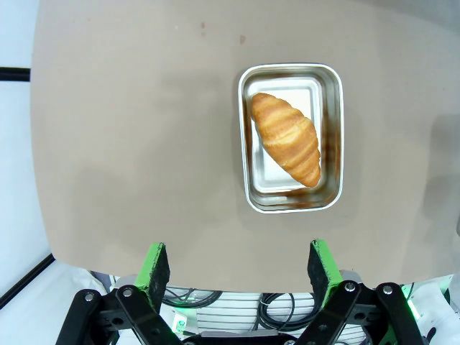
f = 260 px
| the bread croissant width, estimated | 65 millimeters |
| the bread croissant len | 120 millimeters |
